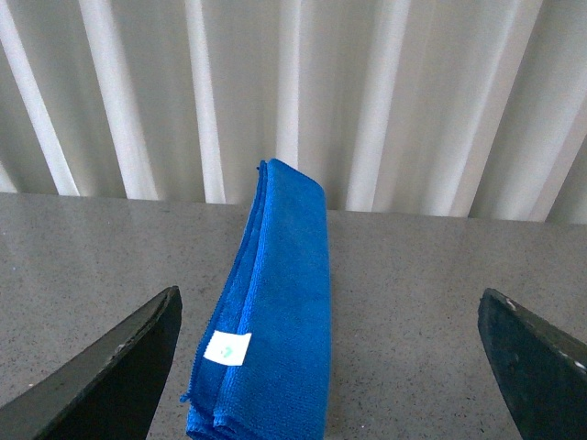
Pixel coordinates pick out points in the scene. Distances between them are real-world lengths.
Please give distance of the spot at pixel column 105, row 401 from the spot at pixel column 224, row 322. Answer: 209 millimeters
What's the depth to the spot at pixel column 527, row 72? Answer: 583 millimeters
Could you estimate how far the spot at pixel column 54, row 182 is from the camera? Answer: 723 millimeters
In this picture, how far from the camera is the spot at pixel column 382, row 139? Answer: 618 millimeters
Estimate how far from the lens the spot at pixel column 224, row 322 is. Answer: 271 millimeters
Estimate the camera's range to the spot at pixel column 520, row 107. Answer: 613 millimeters
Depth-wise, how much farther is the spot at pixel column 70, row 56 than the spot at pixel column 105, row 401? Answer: 541 millimeters
